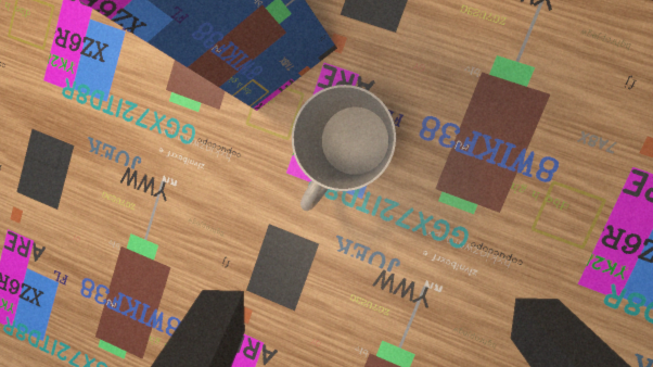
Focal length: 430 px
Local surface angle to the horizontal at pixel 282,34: 76 deg
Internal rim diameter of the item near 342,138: 8 cm
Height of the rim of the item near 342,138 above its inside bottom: 8 cm
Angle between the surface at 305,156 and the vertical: 5 deg
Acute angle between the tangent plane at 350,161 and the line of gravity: 90 deg
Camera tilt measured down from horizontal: 79 deg
